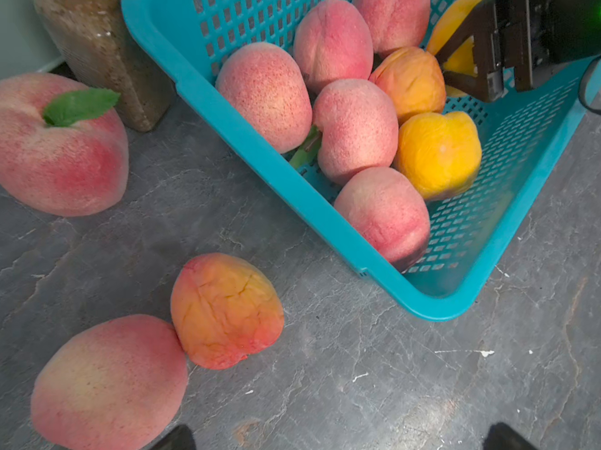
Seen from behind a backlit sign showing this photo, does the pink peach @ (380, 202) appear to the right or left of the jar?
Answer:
left
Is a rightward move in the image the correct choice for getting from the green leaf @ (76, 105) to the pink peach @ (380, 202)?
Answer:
yes
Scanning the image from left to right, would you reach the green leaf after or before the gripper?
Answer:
before
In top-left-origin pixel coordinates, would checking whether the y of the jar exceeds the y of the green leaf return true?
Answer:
no
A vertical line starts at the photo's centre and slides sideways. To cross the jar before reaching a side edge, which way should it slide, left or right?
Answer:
left
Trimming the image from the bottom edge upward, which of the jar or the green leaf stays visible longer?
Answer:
the jar
